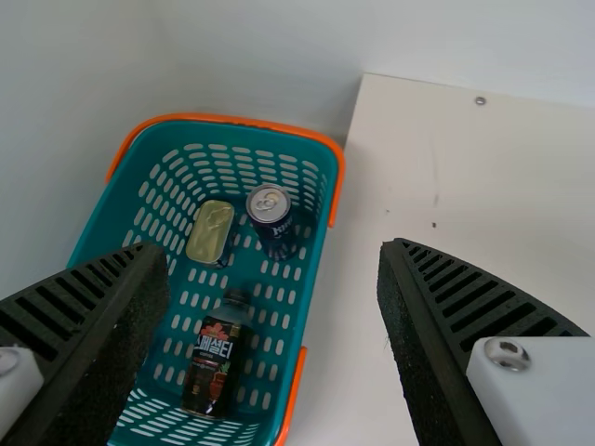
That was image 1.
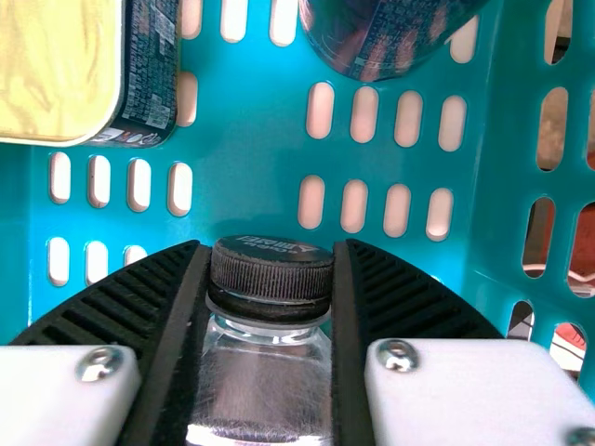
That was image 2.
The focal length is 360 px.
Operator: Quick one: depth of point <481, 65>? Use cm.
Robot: 14.4 centimetres or so.
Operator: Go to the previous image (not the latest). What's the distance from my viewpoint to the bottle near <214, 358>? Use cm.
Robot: Close to 45.8 centimetres.
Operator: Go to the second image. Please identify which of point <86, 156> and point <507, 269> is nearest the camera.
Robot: Point <507, 269>, I think.
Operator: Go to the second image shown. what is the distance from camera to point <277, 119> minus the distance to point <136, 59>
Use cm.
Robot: About 4.3 centimetres further away.
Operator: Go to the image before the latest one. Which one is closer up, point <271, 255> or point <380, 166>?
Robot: Looks like point <380, 166>.
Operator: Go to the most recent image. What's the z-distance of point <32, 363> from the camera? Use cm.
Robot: Estimated at 6.5 centimetres.
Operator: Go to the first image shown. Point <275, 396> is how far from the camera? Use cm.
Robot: About 49.8 centimetres.
